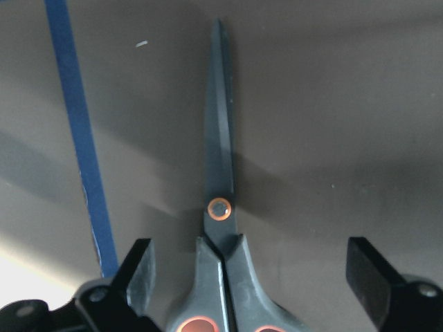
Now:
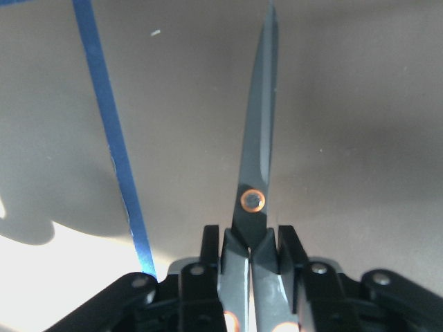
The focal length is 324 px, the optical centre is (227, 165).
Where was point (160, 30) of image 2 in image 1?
[146, 41]
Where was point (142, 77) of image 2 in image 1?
[123, 94]
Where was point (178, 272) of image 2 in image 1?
on the gripper
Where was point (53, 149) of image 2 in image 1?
[14, 175]
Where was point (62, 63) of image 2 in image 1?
[30, 75]
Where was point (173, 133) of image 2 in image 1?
[157, 161]
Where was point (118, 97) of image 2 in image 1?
[93, 116]
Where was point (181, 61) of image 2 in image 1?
[170, 77]
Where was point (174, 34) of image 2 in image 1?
[163, 45]
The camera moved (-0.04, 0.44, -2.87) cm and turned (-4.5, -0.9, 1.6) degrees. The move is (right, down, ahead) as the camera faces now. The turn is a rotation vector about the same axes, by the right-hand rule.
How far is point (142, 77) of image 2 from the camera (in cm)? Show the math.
Match in image 1: (123, 94)
Lens distortion: small
Corrected for the turn = (123, 94) rotated by (4.5, 0.9, -1.6) degrees = (124, 70)
Disparity in x = 124 − 142 = -18 px
Pixels from centre = 124 − 227 = -103 px
Depth = (focal length × move right − pixels from centre × move ahead) / disparity = (324 × (-0.04) − (-103) × (-2.87)) / (-18) = (-12.96 − 295.61) / (-18) = -308.57 / (-18) = 17.1 cm
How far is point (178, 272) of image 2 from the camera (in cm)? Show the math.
Match in image 1: it moves with the camera, so can't triangulate
Depth ≈ 11.4 cm
